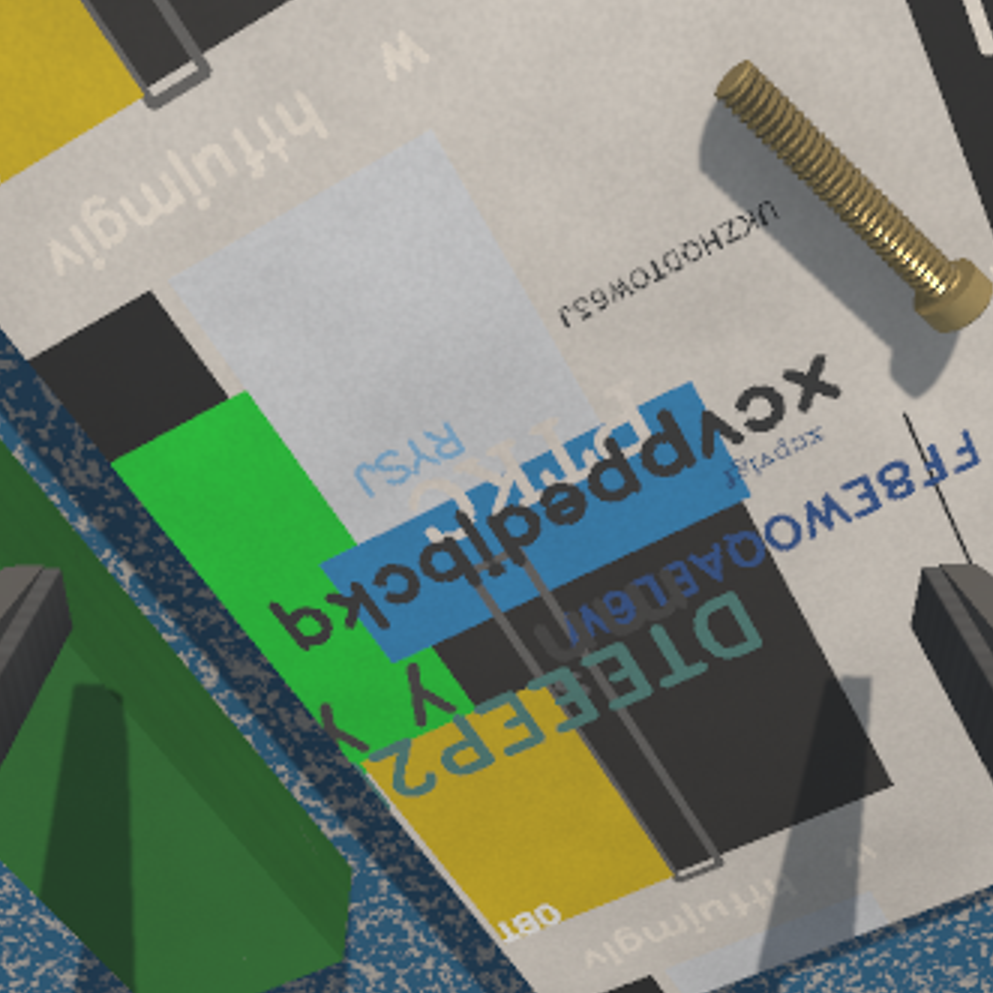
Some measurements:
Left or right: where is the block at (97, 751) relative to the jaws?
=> Left.
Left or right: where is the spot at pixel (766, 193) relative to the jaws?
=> Right.
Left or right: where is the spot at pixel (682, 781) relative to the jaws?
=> Right.
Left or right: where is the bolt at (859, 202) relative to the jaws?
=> Right.
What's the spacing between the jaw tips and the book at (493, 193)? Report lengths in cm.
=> ~4.4 centimeters.
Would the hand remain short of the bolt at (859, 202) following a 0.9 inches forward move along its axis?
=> No.
